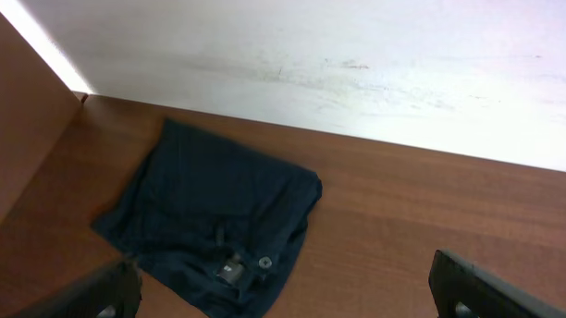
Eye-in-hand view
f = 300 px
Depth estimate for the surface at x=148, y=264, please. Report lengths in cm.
44.7 cm

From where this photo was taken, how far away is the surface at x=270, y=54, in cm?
44.3 cm

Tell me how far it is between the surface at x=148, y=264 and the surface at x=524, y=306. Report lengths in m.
0.479 m

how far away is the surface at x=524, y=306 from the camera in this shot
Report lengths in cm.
6.0 cm

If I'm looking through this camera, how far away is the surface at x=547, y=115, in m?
0.433 m

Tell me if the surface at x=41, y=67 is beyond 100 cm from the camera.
no

